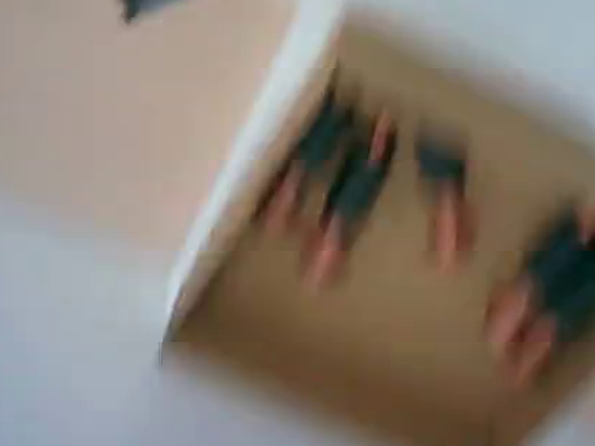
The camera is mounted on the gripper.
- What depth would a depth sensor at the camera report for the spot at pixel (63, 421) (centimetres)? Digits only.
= 44.4
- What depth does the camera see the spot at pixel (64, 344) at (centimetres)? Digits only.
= 48.1
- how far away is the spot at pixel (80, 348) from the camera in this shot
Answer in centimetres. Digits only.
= 48.1
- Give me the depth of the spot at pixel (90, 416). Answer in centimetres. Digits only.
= 44.8
